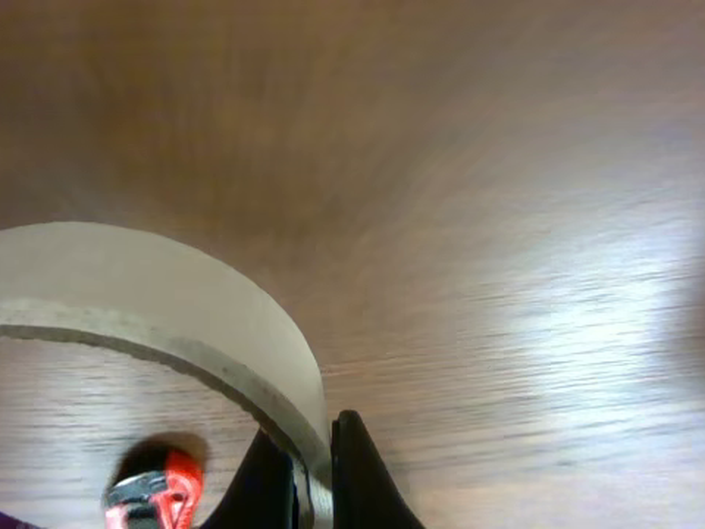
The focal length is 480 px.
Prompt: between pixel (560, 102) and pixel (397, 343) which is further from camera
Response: pixel (397, 343)

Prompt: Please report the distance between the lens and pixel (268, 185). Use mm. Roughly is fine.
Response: 134

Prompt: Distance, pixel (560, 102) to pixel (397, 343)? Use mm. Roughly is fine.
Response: 88

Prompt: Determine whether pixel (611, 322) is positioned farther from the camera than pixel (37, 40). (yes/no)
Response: yes

